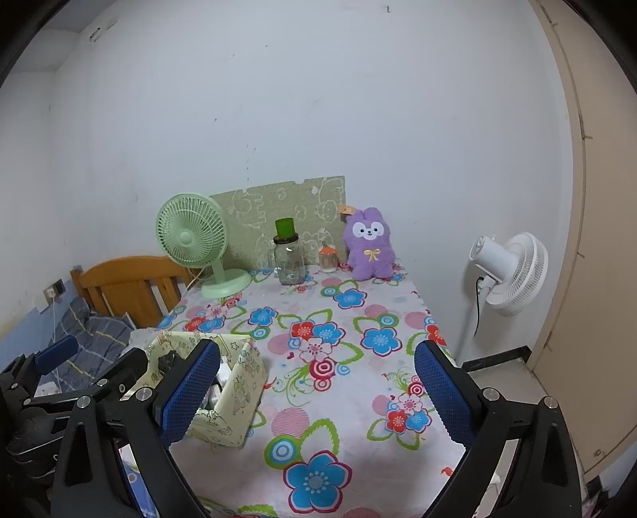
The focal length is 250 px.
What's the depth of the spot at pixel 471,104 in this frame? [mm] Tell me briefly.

About 558 millimeters from the camera.

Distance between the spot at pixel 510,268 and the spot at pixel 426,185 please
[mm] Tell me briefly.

I'd say 386 millimeters.

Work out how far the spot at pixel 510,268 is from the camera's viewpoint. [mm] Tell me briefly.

590 millimeters or so.

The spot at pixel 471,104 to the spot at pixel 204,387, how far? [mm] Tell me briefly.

About 964 millimeters.

